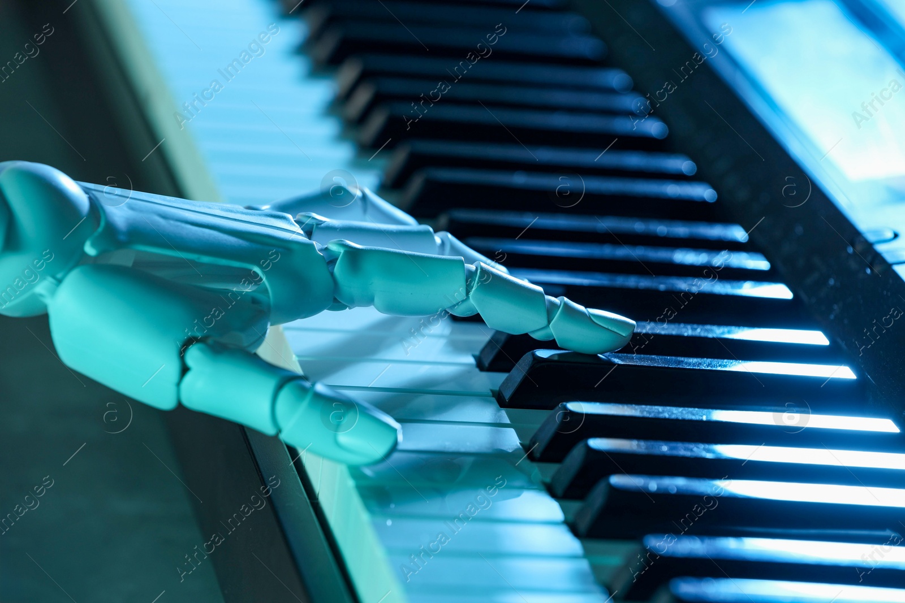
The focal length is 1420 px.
**quick check: the surface at [733, 140] or the black piano key at [710, 426] closer to cam?**
The black piano key at [710, 426].

**Estimate how far from the lens the white piano key at [479, 537] is.**
~319 millimeters.

**How long would a straight line from the white piano key at [479, 537] to the black piano key at [710, 426] be?**
~73 millimeters.

**Can you tell how far the surface at [487, 115] is from the camera?**
~498 millimeters.

**Report the depth value at the surface at [711, 125].**
~479 millimeters.

**Is the gap between the camera and the surface at [706, 41] smaller than 400 millimeters?**
No.

